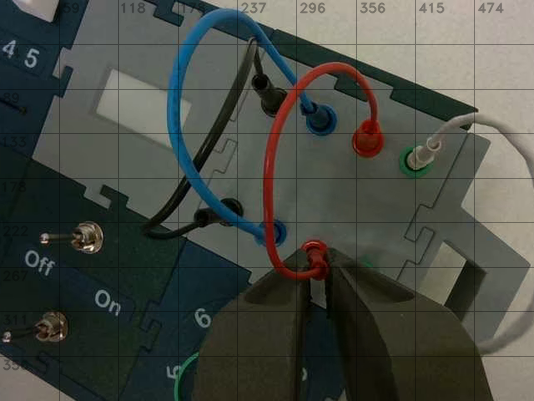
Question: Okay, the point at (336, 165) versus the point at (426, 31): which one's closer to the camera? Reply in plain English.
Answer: The point at (336, 165) is nearer the lens.

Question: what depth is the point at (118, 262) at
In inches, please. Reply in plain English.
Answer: 7.5 inches.

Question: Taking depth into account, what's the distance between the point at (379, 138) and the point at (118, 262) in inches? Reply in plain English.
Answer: The distance is about 5.7 inches.

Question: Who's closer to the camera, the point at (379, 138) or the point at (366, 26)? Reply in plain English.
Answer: Going with the point at (379, 138).

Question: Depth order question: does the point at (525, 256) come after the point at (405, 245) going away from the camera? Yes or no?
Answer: yes

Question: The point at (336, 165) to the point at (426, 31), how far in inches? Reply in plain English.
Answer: About 5.5 inches apart.

